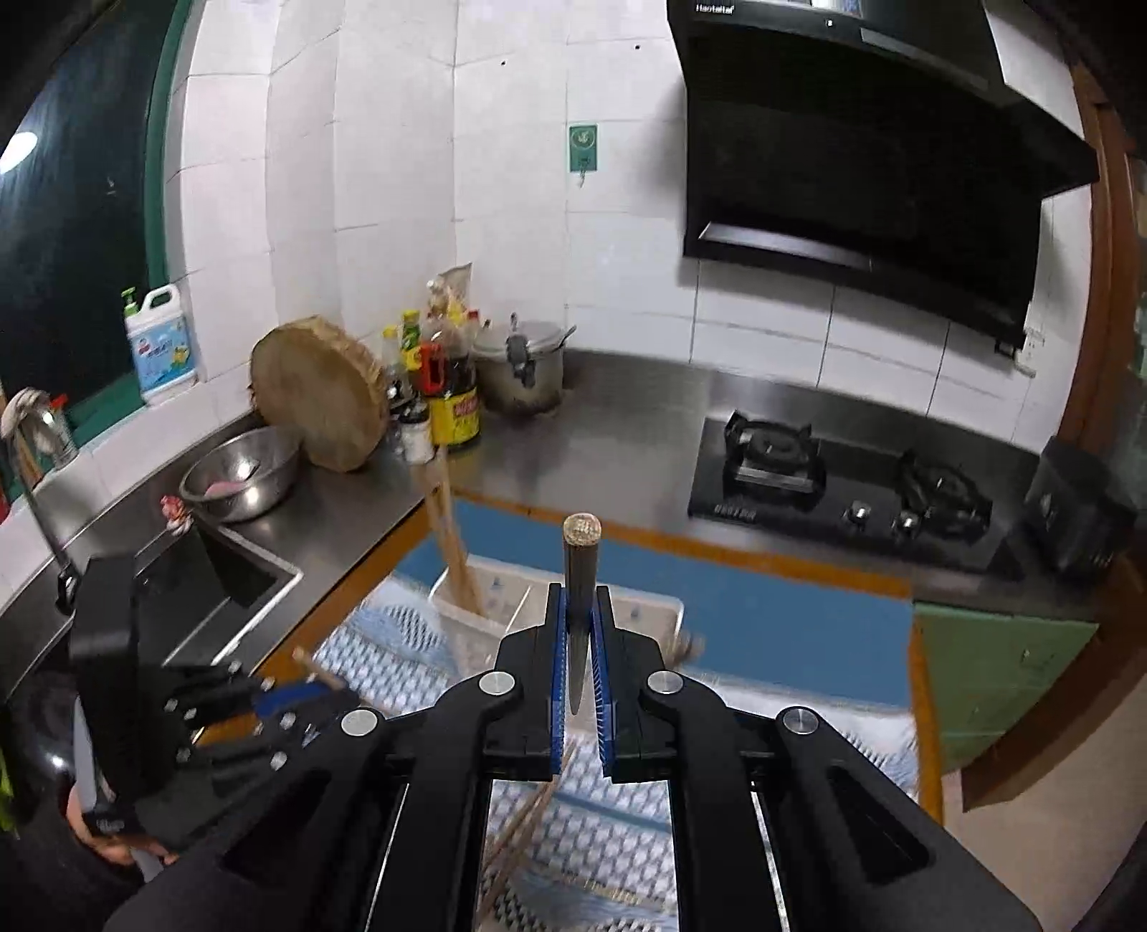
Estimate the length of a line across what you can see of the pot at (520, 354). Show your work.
Real size ≈ 22.3 cm
Edge pixels: (509, 413), (527, 321)
Size in pixels = √((527 − 509)² + (413 − 321)²) = 94 px
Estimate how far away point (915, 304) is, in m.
0.698
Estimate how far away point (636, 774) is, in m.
0.066
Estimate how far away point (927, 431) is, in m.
0.844
